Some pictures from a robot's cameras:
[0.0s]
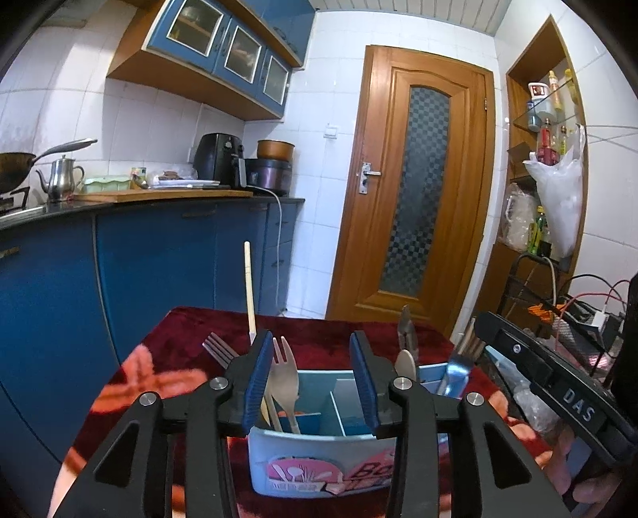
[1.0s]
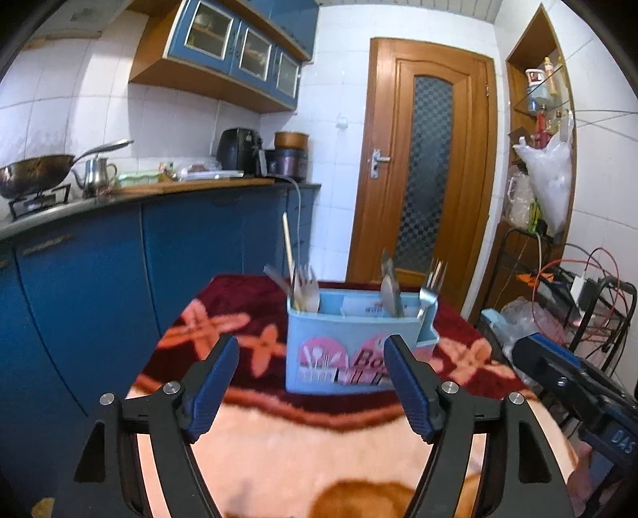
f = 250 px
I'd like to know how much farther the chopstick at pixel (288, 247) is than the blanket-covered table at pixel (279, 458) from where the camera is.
12.1 cm
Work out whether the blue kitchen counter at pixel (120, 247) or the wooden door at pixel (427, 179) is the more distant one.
the wooden door
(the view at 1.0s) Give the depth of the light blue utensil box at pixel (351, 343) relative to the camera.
25.1 cm
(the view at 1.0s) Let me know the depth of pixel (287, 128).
153.0 cm
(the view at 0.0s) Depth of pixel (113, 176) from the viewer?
70.7 cm
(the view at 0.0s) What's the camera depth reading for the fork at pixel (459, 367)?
18.2 cm
